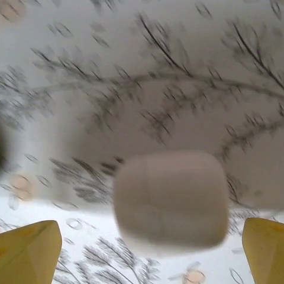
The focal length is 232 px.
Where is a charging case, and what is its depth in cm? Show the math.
Location: (170, 197)
Endpoints: (113, 199), (228, 199)
Span in the image = 228 - 113 = 115 px
Actual span: about 4.5 cm
Depth = focal length * actual span / span in the image = 232 * 4.5 / 115 = 9.1 cm
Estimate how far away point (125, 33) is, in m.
0.083
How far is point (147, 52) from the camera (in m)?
0.084
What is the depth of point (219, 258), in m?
0.116
